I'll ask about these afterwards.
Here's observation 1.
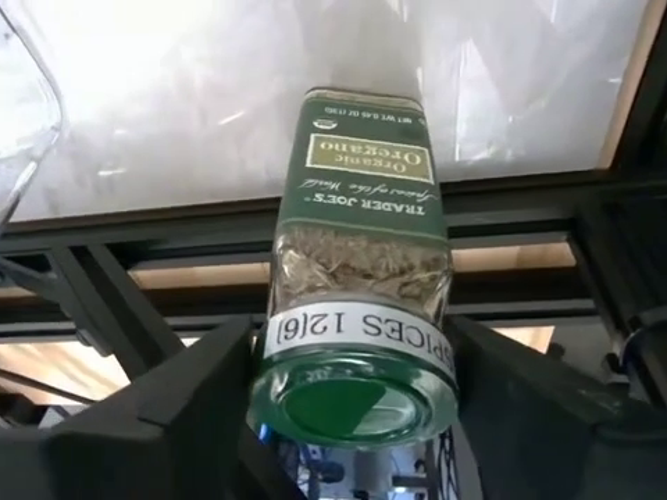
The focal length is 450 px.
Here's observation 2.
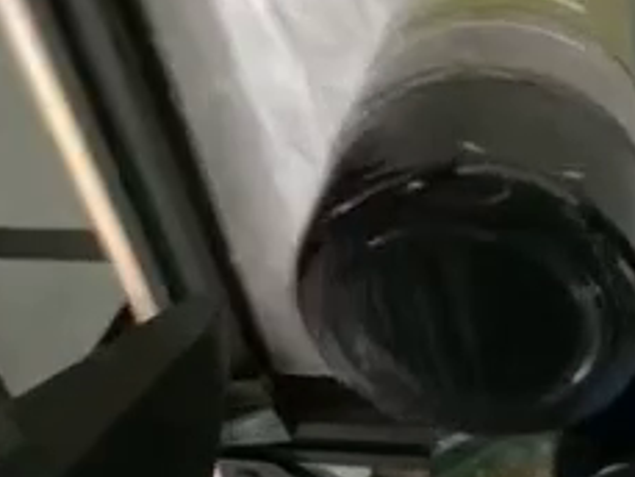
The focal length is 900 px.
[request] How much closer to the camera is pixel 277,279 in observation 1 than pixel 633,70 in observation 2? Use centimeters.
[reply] 2.7 cm.
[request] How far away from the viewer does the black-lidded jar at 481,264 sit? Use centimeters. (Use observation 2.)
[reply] ~9.9 cm.
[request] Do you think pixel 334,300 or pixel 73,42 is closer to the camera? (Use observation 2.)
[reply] Pixel 334,300.
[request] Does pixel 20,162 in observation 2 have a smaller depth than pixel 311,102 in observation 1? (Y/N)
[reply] N.
